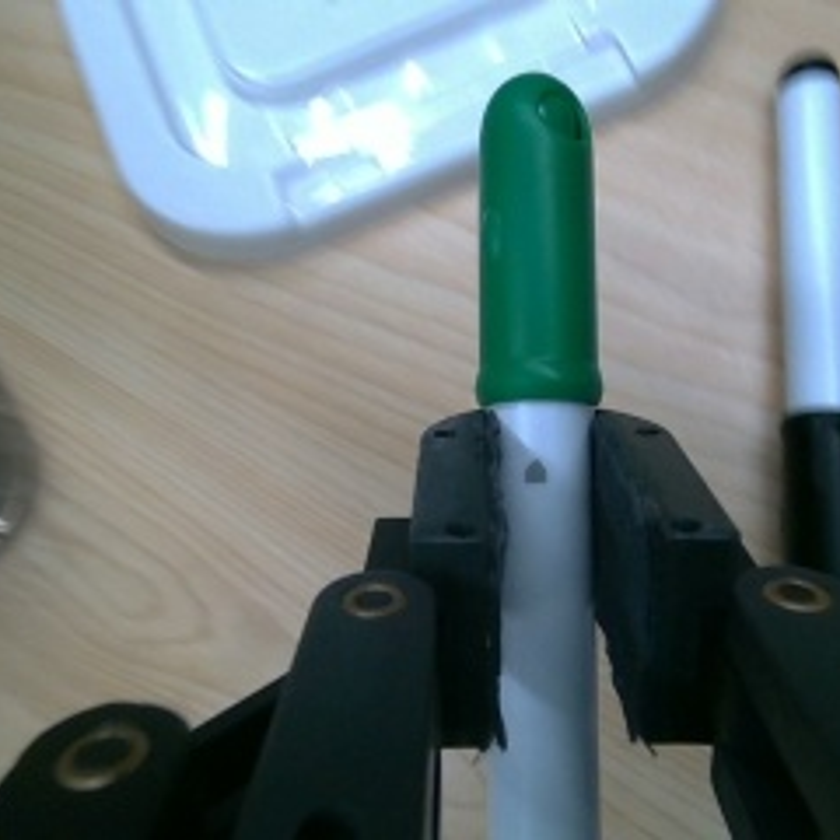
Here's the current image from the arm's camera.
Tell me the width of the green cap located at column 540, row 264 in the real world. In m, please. about 0.016 m
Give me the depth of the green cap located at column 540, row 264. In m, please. about 0.104 m
